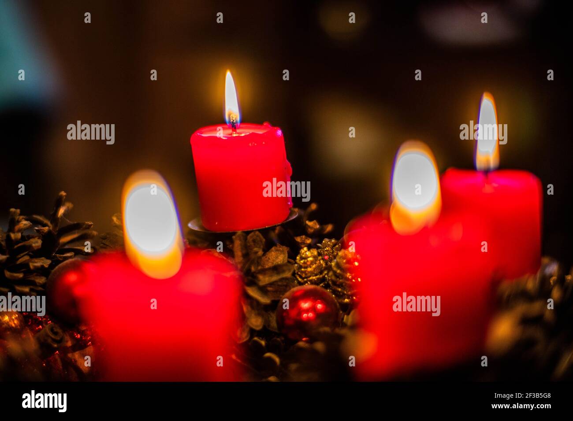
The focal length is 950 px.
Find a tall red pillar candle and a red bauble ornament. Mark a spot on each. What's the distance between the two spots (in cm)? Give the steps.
Tall red pillar candle: at (421, 277), depth ≈ 43.9 cm
Red bauble ornament: at (66, 289), depth ≈ 47.5 cm
Gap across the image ≈ 17.3 cm
Depth gap = 47.5 - 43.9 = 3.6 cm
Distance = sqrt(gap across the image^2 + depth gap^2) = sqrt(17.3^2 + 3.6^2) = 17.7 cm
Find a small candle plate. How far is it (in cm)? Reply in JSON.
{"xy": [202, 230], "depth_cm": 51.5}
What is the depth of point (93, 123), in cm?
58.4
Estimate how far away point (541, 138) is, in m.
0.570
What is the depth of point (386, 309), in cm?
44.4
